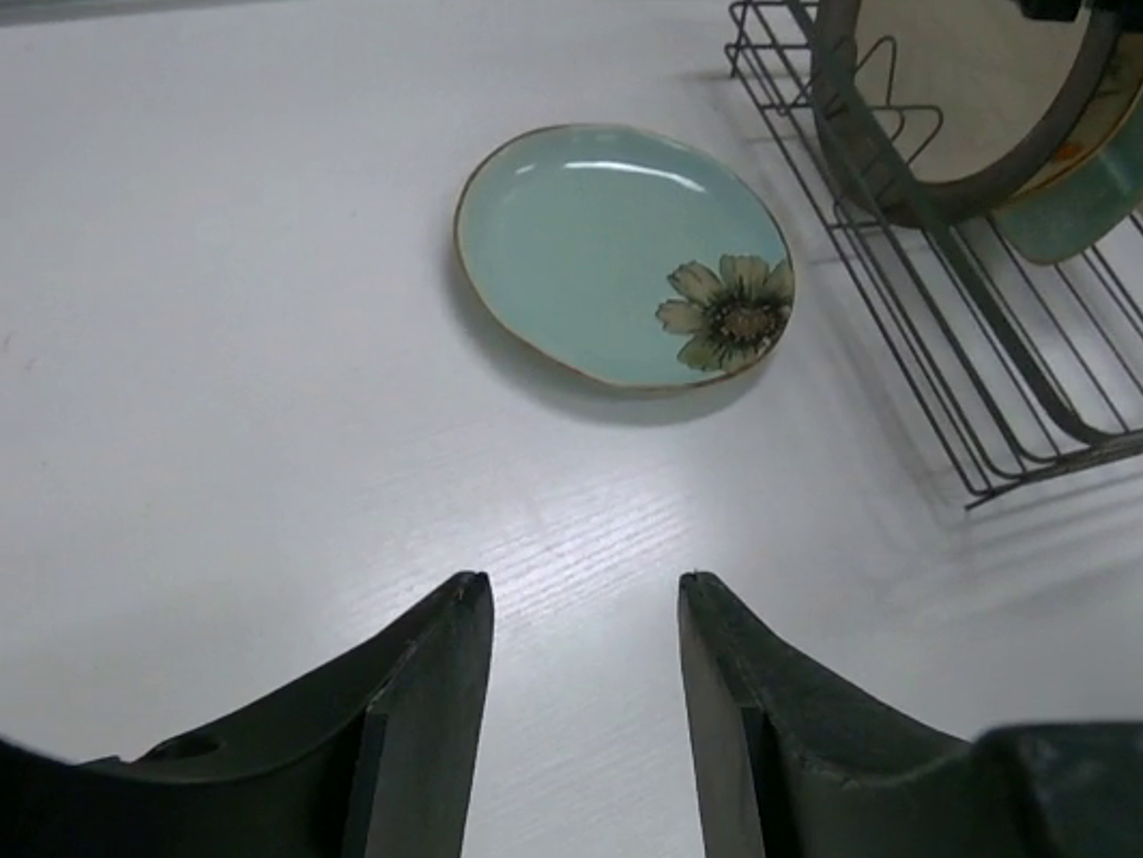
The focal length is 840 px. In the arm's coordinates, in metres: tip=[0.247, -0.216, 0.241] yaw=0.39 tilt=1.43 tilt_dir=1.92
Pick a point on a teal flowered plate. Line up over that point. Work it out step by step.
Teal flowered plate: pixel (611, 244)
Where the gripper would land: (473, 809)
Offset right in the image ≈ 0.054 m
Offset up in the image ≈ 0.312 m
Image right, in the arm's axes = (cos(yaw), sin(yaw)) = (cos(0.39), sin(0.39)) = (0.925, 0.380)
Image up, in the arm's axes = (-sin(yaw), cos(yaw)) = (-0.380, 0.925)
Move = offset right * image right + offset up * image up = 0.054 * (0.925, 0.380) + 0.312 * (-0.380, 0.925) = (-0.069, 0.309) m
Target = tip + move = (0.247, -0.216) + (-0.069, 0.309) = (0.178, 0.093) m
Length of the move = sqrt((-0.069)^2 + 0.309^2) = 0.317 m
Already lined up (within 0.02 m)? 0.317 >= 0.02, so no
